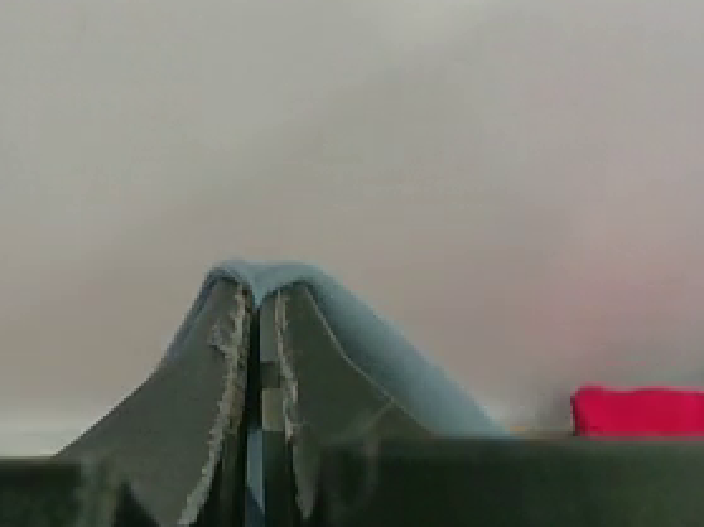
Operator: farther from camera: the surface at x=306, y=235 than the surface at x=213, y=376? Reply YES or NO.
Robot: YES.
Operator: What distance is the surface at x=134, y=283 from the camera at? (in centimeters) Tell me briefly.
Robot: From where the picture was taken, the surface at x=134, y=283 is about 79.9 cm away.
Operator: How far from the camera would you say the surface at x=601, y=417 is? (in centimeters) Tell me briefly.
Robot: From where the picture was taken, the surface at x=601, y=417 is about 97.3 cm away.
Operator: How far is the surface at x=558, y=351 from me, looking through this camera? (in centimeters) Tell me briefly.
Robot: Measured from the camera, the surface at x=558, y=351 is 101.6 cm away.
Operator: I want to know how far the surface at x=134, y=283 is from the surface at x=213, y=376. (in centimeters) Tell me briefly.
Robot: The surface at x=134, y=283 and the surface at x=213, y=376 are 71.7 cm apart.
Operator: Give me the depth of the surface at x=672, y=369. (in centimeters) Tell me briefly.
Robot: Seen from the camera, the surface at x=672, y=369 lies at a depth of 109.4 cm.
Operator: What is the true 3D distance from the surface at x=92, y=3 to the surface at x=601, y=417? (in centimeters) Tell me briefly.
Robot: Between the surface at x=92, y=3 and the surface at x=601, y=417, the distance is 61.6 cm.
